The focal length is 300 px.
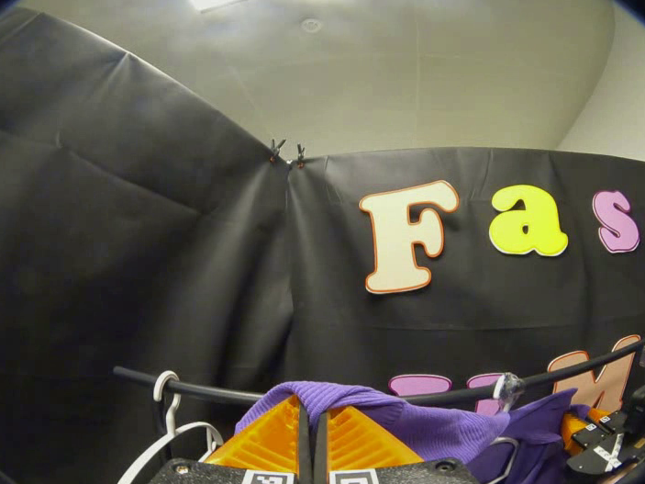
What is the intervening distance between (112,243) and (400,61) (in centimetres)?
160.3

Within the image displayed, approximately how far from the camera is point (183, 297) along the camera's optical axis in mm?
500

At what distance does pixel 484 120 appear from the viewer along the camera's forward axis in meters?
1.200

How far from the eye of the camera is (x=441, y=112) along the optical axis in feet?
4.331

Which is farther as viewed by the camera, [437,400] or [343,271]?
[343,271]

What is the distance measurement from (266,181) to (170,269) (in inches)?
16.75

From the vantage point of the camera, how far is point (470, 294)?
611 mm

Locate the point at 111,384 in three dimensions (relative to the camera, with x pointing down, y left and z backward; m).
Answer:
(0.260, 0.345, -0.331)

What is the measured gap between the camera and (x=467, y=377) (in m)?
0.543

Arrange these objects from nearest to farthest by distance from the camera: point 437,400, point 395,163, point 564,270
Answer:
point 437,400 → point 564,270 → point 395,163

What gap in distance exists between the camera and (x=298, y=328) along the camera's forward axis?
72.5 centimetres

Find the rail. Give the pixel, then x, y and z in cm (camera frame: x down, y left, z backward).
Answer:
(184, 388), at (16.5, 13.7, -23.5)

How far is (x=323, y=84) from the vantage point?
1.471m

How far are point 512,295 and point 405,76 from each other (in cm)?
137.1

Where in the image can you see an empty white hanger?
(157,447)

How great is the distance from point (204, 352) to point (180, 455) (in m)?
0.262

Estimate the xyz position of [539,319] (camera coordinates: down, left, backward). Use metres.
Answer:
(0.194, -0.505, -0.521)

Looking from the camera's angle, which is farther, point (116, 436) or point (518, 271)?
point (518, 271)

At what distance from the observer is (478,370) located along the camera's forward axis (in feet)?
1.759
